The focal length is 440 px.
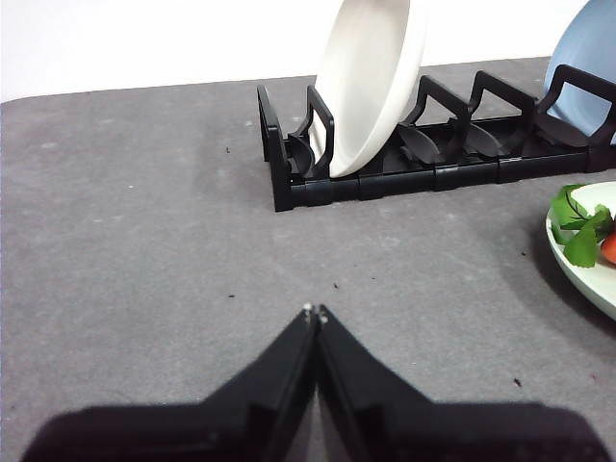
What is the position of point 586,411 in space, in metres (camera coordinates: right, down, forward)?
(0.138, 0.092, 0.223)

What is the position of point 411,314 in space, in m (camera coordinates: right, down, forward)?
(0.062, 0.053, 0.280)

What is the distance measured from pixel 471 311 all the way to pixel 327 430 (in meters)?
0.20

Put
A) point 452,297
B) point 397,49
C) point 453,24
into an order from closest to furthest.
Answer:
point 452,297 < point 397,49 < point 453,24

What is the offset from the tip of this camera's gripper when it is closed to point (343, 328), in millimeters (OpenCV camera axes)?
(6, -4, -10)

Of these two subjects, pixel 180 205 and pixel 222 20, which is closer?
pixel 180 205

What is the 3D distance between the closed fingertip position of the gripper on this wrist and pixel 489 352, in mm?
170

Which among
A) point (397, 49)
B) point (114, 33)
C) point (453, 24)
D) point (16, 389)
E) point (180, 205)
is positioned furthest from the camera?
point (453, 24)

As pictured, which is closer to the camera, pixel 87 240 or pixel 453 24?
pixel 87 240

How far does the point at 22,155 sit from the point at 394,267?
17.19 inches

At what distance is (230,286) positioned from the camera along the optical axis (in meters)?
0.31

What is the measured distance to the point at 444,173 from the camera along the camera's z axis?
0.40m

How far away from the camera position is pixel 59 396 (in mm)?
238

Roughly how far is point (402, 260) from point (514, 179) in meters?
0.17

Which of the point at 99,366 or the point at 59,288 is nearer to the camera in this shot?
the point at 99,366

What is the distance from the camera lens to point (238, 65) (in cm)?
70.3

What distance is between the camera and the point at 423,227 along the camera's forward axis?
35.8 cm

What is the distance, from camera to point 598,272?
0.979ft

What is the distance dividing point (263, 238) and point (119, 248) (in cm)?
11.2

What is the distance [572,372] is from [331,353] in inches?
8.12

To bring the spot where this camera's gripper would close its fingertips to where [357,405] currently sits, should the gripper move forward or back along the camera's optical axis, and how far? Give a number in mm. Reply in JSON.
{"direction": "back", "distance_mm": 47}

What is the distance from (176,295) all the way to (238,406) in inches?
10.12

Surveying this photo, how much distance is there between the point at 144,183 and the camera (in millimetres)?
431

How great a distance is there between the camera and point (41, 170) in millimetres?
458

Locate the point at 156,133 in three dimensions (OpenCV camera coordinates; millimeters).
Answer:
(-194, -120, 536)

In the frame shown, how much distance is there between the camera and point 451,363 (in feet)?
0.82

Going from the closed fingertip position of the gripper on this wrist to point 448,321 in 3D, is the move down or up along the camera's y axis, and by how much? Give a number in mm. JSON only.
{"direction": "down", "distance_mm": 27}
